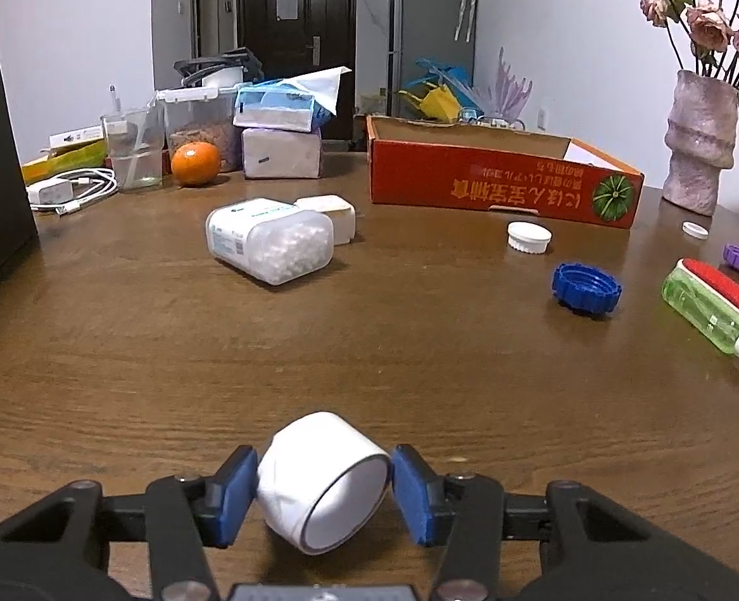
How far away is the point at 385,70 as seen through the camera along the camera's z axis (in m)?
4.428

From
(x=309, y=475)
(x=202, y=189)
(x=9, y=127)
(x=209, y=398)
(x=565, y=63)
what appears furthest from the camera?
(x=565, y=63)

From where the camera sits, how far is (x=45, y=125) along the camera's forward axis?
7.670 feet

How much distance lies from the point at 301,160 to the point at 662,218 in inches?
20.39

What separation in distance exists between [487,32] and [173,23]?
200.4cm

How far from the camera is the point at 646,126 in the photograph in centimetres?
116.9

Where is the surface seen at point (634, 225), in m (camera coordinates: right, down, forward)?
(0.339, -0.100, 0.532)

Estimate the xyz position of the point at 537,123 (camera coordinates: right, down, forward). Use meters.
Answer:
(0.778, -0.814, 1.973)

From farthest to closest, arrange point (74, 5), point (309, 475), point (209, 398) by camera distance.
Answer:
point (74, 5) > point (209, 398) > point (309, 475)

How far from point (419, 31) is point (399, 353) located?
10.170ft

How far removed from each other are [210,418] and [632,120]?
58.93 inches

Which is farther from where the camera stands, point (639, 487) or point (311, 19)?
point (311, 19)

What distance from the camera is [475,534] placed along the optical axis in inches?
3.01

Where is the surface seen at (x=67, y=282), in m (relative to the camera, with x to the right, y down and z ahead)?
(-0.245, -0.019, 0.331)

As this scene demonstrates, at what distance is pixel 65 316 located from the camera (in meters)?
0.286

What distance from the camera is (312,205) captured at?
0.390 metres

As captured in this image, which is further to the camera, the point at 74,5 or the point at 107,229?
the point at 74,5

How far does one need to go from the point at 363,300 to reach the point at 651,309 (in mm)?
236

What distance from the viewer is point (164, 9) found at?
93.02 inches

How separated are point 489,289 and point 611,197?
0.898ft

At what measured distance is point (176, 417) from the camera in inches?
8.32

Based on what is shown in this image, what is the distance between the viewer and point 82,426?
0.648 feet

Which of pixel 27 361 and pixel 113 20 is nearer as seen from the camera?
pixel 27 361
